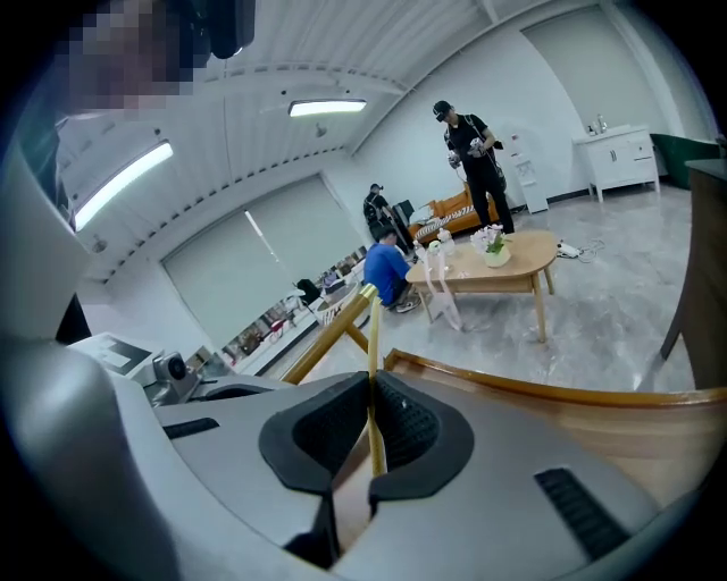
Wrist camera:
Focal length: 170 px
Camera-to-spot at (x=232, y=252) range?
A) 139 cm B) 248 cm
Answer: B
The low wooden table near (x=490, y=272) is how far from the camera?
A) 72 cm B) 148 cm
Answer: A
If you measured straight from the low wooden table near (x=490, y=272) to the spot at (x=232, y=252) with a ruler, what would you get?
A) 352 cm B) 164 cm C) 755 cm
Answer: A
Less than 36 cm between the lens and the spot at (x=465, y=281)?
A) No B) Yes
Answer: A
How much extra depth does the spot at (x=292, y=208) have over the spot at (x=410, y=347)?
A) 92 cm B) 317 cm C) 171 cm D) 50 cm
Answer: C
Work out how far the spot at (x=493, y=322) is from the camera's viewpoint.
A) 40 cm B) 100 cm C) 63 cm
Answer: B
